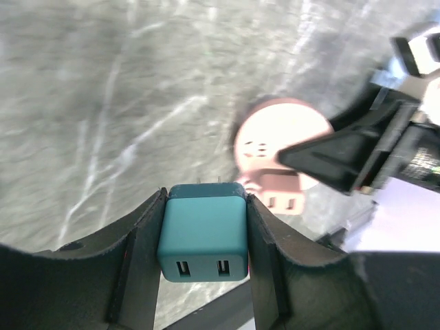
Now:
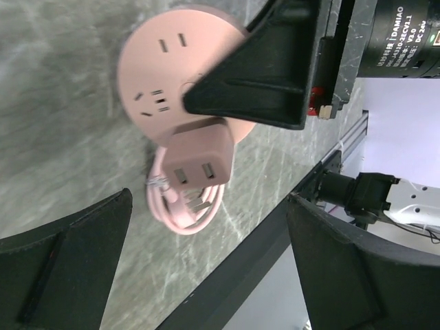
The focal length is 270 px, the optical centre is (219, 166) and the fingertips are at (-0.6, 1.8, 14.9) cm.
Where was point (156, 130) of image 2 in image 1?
[248, 167]
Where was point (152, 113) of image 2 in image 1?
[252, 156]
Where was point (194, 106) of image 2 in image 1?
[285, 159]
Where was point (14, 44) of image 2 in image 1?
[191, 95]
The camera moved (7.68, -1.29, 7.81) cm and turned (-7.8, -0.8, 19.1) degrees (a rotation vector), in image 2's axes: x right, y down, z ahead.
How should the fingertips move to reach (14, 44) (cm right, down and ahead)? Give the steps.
Same point in image 1: (191, 95)
Lens distortion: small
With the camera's turn undone = (191, 95) rotated by (7.8, 0.8, -19.1) degrees = (165, 68)
Shift in x = 165 − 14 = 151 px
Pixels from centre = 165 − 219 = -54 px
Depth = (focal length × move right − pixels from centre × move ahead) ÷ shift = (270 × 7.68 − (-54) × 7.81) ÷ 151 = (2073.6 − (-421.74)) ÷ 151 = 2495.34 ÷ 151 = 16.5 cm
Right of the camera ≈ -12.7 cm
Down from the camera ≈ -7.6 cm
Offset = (right, down, depth) − fingertips = (-12.7, -7.6, 16.5) − (-0.6, 1.8, 14.9) = (-12.1, -9.4, 1.6) cm
Would the fingertips close on that exact spot? no
